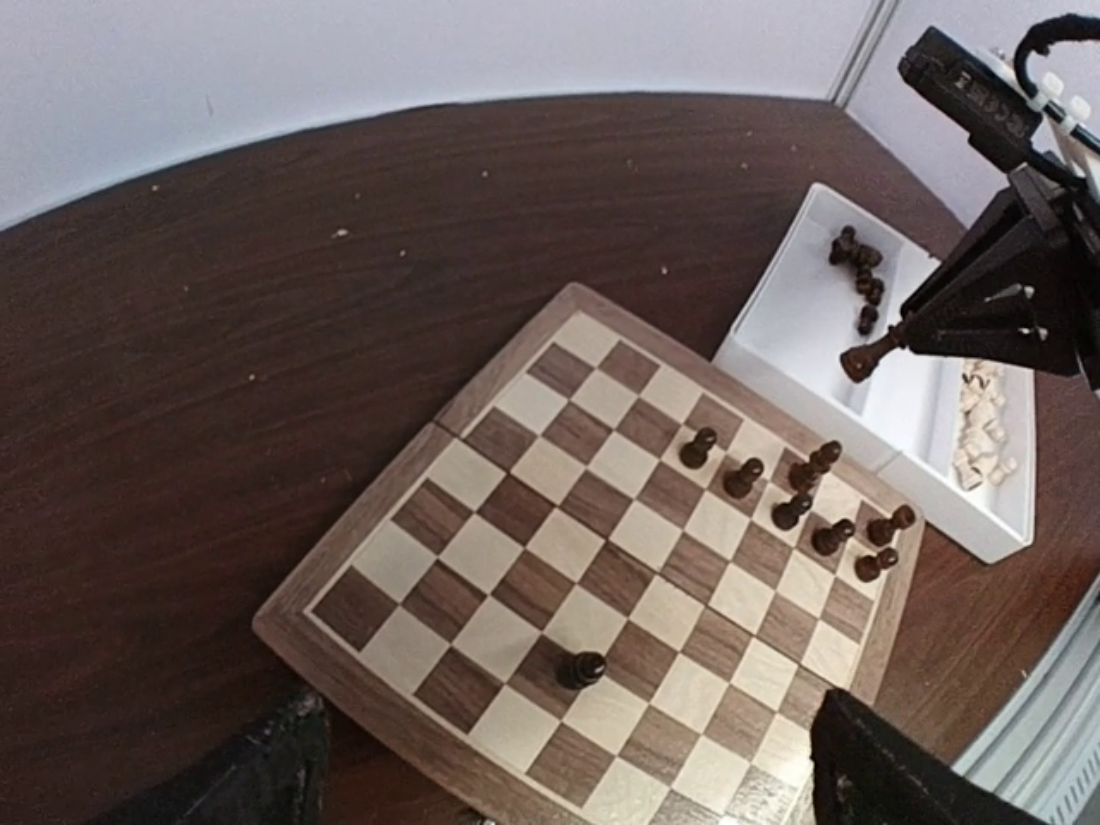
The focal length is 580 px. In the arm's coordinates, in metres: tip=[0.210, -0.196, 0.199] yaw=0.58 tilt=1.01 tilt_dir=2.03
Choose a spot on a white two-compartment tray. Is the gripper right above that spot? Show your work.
White two-compartment tray: pixel (896, 421)
Spot straight below the gripper: (504, 749)
Offset right in the image ≈ 0.286 m
Offset up in the image ≈ 0.218 m
Image right, in the arm's axes = (cos(yaw), sin(yaw)) = (cos(0.58), sin(0.58)) = (0.836, 0.548)
Image up, in the arm's axes = (-sin(yaw), cos(yaw)) = (-0.548, 0.836)
Move = offset right × image right + offset up × image up = 0.286 × (0.836, 0.548) + 0.218 × (-0.548, 0.836) = (0.120, 0.339) m
New position = tip + move = (0.210, -0.196) + (0.120, 0.339) = (0.330, 0.143) m
Length of the move = √(0.120² + 0.339²) = 0.360 m
Lined up (within 0.02 m)? 0.360 ≥ 0.02, so no
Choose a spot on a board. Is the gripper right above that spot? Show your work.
Board: pixel (540, 531)
Spot straight below the gripper: (504, 749)
Offset right in the image ≈ 0.013 m
Offset up in the image ≈ 0.106 m
Image right, in the arm's axes = (cos(yaw), sin(yaw)) = (cos(0.58), sin(0.58)) = (0.836, 0.548)
Image up, in the arm's axes = (-sin(yaw), cos(yaw)) = (-0.548, 0.836)
Move = offset right × image right + offset up × image up = 0.013 × (0.836, 0.548) + 0.106 × (-0.548, 0.836) = (-0.047, 0.096) m
New position = tip + move = (0.210, -0.196) + (-0.047, 0.096) = (0.163, -0.100) m
Length of the move = √((-0.047)² + 0.096²) = 0.107 m
Lined up (within 0.02 m)? 0.107 ≥ 0.02, so no
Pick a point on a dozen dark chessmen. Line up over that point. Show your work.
Dozen dark chessmen: pixel (803, 473)
Spot straight below the gripper: (504, 749)
Offset right in the image ≈ 0.163 m
Offset up in the image ≈ 0.147 m
Image right, in the arm's axes = (cos(yaw), sin(yaw)) = (cos(0.58), sin(0.58)) = (0.836, 0.548)
Image up, in the arm's axes = (-sin(yaw), cos(yaw)) = (-0.548, 0.836)
Move = offset right × image right + offset up × image up = 0.163 × (0.836, 0.548) + 0.147 × (-0.548, 0.836) = (0.056, 0.212) m
New position = tip + move = (0.210, -0.196) + (0.056, 0.212) = (0.266, 0.016) m
Length of the move = √(0.056² + 0.212²) = 0.219 m
Lined up to begin with (within 0.02 m)? 0.219 ≥ 0.02, so no
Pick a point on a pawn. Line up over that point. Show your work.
Pawn: pixel (880, 531)
Spot straight below the gripper: (504, 749)
Offset right in the image ≈ 0.214 m
Offset up in the image ≈ 0.112 m
Image right, in the arm's axes = (cos(yaw), sin(yaw)) = (cos(0.58), sin(0.58)) = (0.836, 0.548)
Image up, in the arm's axes = (-sin(yaw), cos(yaw)) = (-0.548, 0.836)
Move = offset right × image right + offset up × image up = 0.214 × (0.836, 0.548) + 0.112 × (-0.548, 0.836) = (0.118, 0.211) m
New position = tip + move = (0.210, -0.196) + (0.118, 0.211) = (0.328, 0.015) m
Length of the move = √(0.118² + 0.211²) = 0.242 m
Lined up to begin with (within 0.02 m)? 0.242 ≥ 0.02, so no
